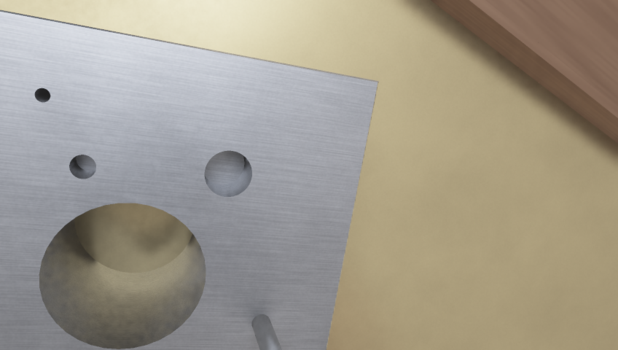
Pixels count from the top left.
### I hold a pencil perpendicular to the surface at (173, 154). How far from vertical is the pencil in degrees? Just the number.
0

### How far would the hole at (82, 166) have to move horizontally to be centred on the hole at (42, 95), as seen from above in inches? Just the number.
1

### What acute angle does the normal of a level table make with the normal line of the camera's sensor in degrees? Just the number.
21

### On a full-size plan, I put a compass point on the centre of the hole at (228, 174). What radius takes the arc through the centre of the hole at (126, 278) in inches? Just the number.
2

